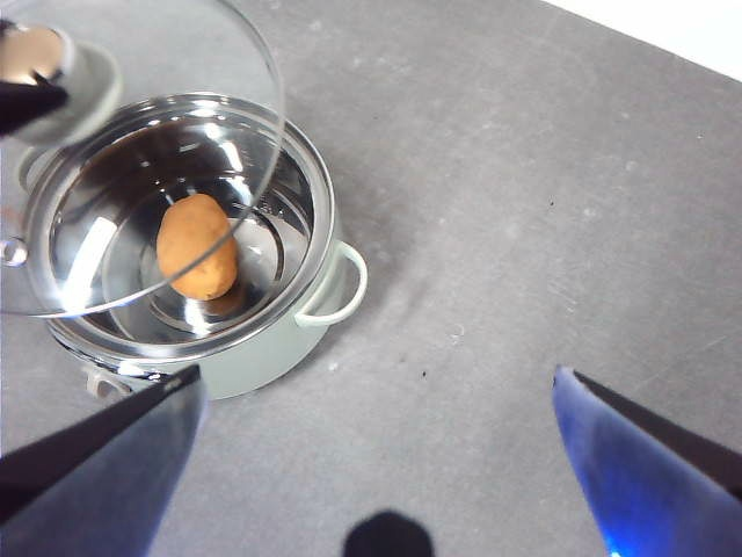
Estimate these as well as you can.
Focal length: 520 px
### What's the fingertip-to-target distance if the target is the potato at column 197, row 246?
It's 32.6 centimeters.

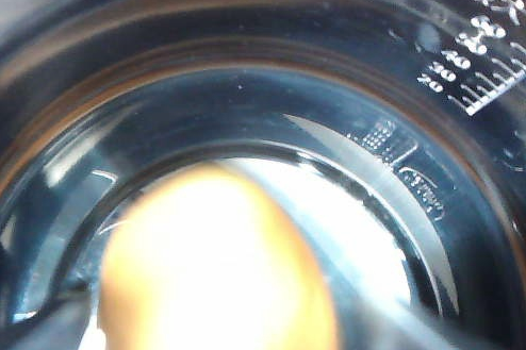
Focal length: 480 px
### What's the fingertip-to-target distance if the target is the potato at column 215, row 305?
It's 3.6 centimeters.

